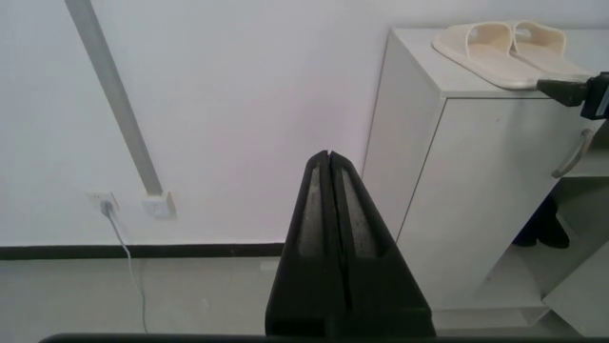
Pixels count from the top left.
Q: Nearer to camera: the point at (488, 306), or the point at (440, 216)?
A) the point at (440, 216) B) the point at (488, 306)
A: A) the point at (440, 216)
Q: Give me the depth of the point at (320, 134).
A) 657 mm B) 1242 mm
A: A) 657 mm
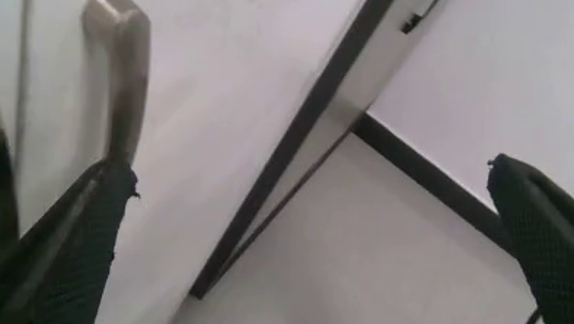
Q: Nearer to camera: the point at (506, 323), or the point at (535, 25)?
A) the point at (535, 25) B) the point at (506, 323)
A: A) the point at (535, 25)
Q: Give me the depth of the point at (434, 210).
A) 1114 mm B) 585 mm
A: A) 1114 mm
